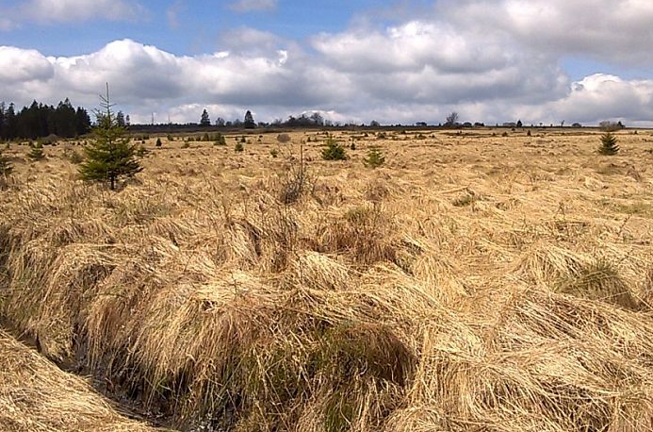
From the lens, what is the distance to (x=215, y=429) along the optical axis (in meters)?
4.15

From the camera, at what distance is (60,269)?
6744 millimetres

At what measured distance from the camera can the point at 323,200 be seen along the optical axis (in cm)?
997

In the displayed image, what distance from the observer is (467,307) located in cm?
463

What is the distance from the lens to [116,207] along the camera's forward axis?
972 centimetres

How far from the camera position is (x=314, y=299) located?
4.78 metres

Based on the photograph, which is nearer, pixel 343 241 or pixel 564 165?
pixel 343 241

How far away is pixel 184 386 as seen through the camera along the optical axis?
4.62 meters

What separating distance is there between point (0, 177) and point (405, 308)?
15.8m

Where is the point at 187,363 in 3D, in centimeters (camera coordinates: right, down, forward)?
(-121, 129, 458)

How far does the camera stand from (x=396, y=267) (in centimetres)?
566

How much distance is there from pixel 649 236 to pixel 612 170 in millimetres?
11063

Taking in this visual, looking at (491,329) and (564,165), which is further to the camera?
(564,165)

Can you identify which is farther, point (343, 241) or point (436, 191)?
point (436, 191)

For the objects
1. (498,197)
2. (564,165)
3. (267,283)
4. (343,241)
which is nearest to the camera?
(267,283)

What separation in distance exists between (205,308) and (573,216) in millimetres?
6397

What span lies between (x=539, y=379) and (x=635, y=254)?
9.23ft

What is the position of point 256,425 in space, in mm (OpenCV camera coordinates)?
(-521, 1567, 3920)

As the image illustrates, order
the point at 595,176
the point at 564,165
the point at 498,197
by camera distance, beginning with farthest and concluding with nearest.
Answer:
the point at 564,165, the point at 595,176, the point at 498,197

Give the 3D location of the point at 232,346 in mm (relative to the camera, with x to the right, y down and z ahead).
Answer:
(-804, 1114, 4480)

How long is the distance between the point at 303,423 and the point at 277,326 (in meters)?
0.92

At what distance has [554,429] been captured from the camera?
313 centimetres

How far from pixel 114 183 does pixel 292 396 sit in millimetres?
12918
